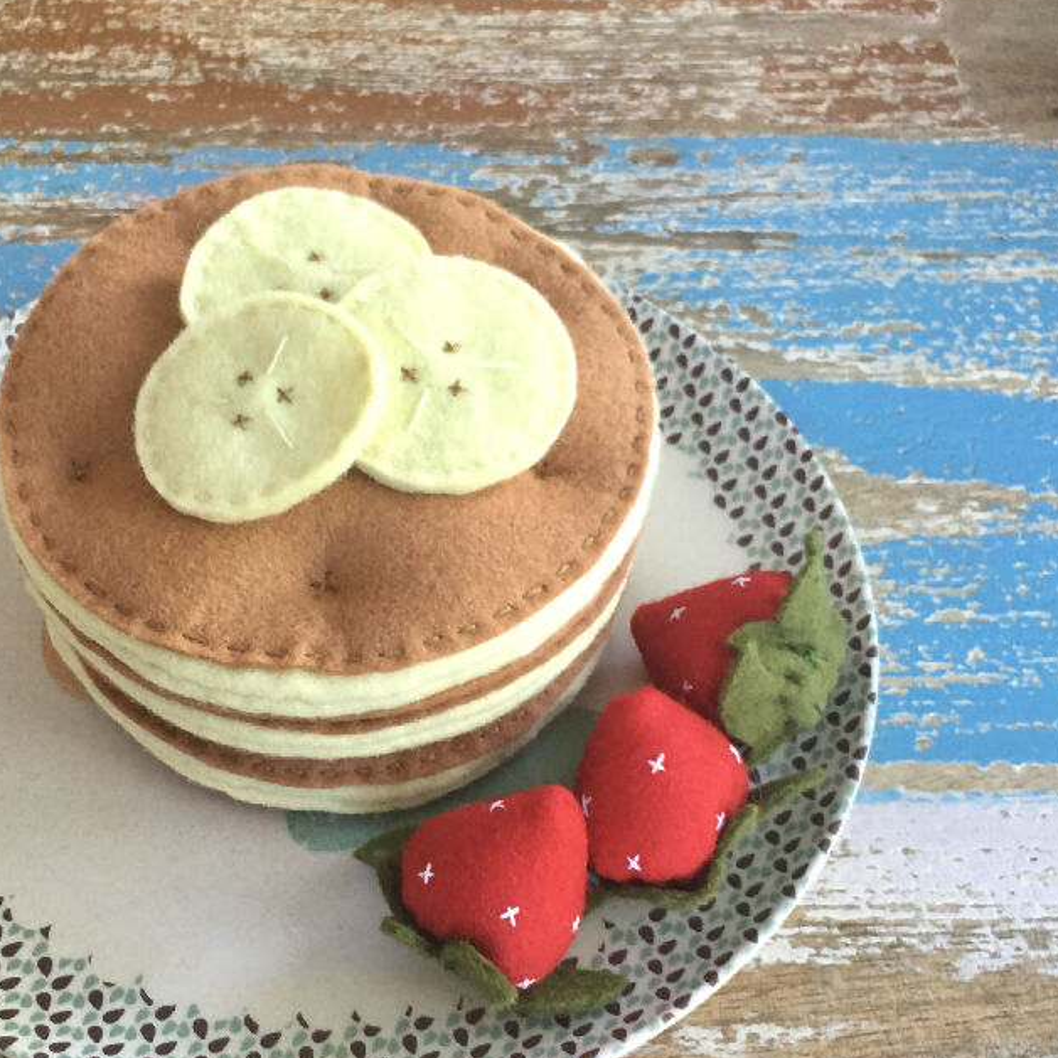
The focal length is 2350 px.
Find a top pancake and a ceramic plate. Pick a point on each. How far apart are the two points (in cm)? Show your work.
Top pancake: at (356, 524), depth ≈ 41.4 cm
Ceramic plate: at (211, 881), depth ≈ 44.6 cm
Difference across the image ≈ 7.2 cm
Depth difference = 44.6 - 41.4 = 3.2 cm
Straight-line distance = sqrt(difference across the image^2 + depth difference^2) = sqrt(7.2^2 + 3.2^2) = 7.9 cm
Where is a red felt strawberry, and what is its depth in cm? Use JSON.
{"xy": [502, 878], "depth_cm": 41.2}
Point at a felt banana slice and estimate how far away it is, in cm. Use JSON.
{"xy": [258, 408], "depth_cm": 41.2}
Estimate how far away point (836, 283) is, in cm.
55.7
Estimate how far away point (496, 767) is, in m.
0.459
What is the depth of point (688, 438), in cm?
50.5
